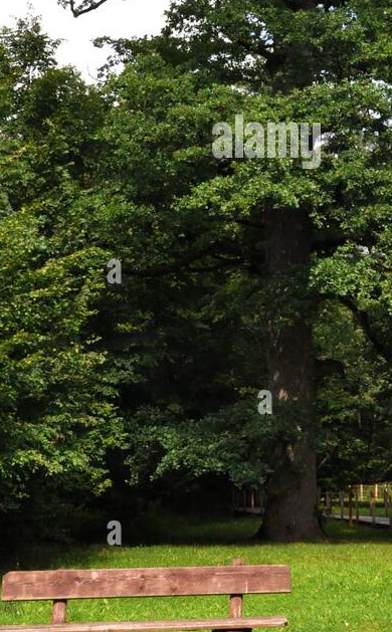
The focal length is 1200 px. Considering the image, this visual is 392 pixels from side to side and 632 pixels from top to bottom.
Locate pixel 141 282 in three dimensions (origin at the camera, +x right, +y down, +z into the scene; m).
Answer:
(-1.36, -0.83, 30.13)

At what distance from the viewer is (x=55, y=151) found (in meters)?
29.1

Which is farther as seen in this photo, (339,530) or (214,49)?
(339,530)

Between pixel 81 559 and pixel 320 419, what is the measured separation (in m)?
7.99

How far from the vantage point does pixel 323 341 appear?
133 ft

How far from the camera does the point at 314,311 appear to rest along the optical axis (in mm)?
26422

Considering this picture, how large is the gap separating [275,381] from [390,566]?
7009mm

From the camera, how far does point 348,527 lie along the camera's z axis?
37422 mm

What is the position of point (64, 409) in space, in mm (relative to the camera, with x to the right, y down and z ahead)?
(-2622, 1851, 24731)

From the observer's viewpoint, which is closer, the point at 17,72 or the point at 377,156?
the point at 377,156

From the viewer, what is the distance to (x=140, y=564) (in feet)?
74.9

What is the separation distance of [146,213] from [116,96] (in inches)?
119

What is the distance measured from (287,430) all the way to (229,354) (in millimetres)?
6212

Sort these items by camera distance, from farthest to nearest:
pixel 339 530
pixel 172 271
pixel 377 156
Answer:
pixel 339 530, pixel 172 271, pixel 377 156

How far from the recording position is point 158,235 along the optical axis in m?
28.2

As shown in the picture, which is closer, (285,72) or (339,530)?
(285,72)

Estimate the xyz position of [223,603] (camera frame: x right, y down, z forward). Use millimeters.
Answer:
(397, 3955, 17205)

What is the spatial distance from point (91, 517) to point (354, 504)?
11915mm

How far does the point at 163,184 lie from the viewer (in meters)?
26.6

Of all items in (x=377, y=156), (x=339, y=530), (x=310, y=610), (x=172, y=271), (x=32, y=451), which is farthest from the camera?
(x=339, y=530)

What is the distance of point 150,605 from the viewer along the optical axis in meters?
17.4

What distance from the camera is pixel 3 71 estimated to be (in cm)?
3146

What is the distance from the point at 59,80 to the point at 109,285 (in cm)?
556
